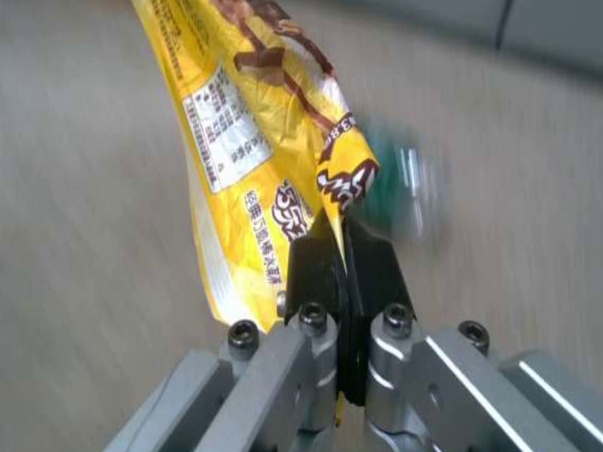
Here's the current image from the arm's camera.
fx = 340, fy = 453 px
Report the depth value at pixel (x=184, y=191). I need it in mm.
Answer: 386 mm
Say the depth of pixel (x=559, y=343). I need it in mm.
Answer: 306 mm
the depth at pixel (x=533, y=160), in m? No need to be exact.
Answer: 0.51 m
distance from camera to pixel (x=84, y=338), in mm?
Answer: 268 mm
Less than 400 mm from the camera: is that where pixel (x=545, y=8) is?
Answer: No
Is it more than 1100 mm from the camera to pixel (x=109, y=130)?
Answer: No
